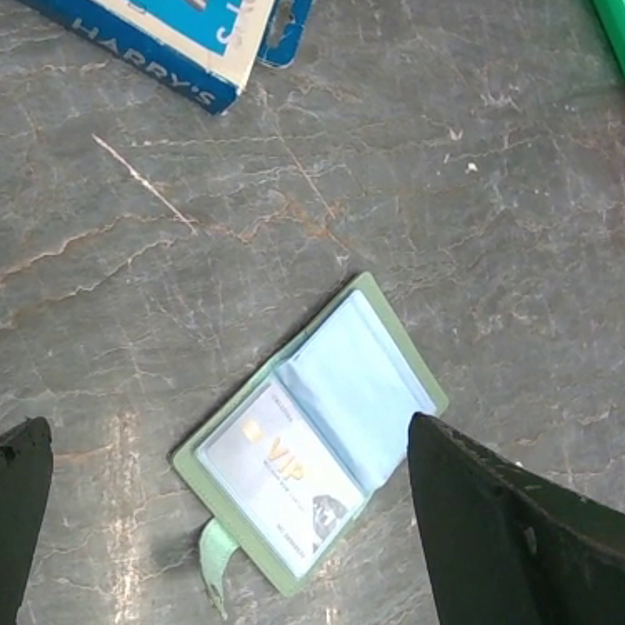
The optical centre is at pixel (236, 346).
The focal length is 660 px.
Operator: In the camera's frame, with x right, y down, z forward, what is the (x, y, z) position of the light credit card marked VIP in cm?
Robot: (2.6, 6.8, 34.5)
